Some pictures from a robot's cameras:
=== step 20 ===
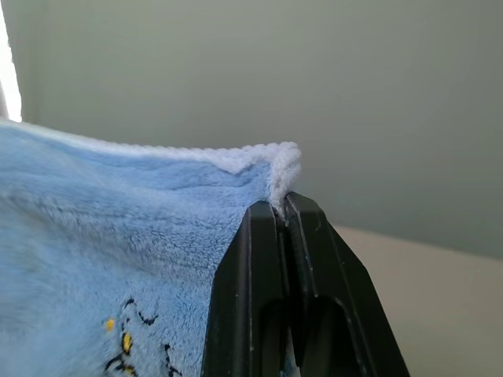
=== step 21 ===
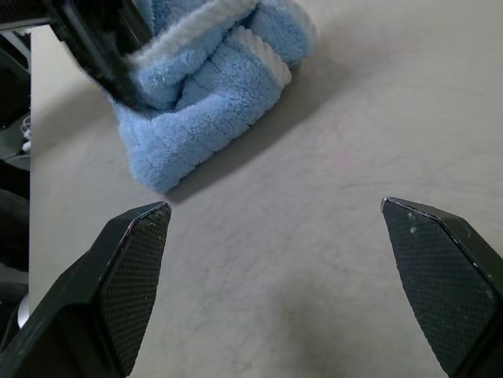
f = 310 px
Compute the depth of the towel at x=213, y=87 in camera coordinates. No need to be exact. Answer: 16 centimetres
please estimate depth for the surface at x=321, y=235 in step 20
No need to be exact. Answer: 7 centimetres
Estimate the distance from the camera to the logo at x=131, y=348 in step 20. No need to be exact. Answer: 10 centimetres
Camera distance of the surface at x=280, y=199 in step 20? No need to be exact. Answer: 9 centimetres
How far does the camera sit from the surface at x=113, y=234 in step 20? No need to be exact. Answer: 11 centimetres
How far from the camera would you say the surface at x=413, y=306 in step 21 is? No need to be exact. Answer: 8 centimetres
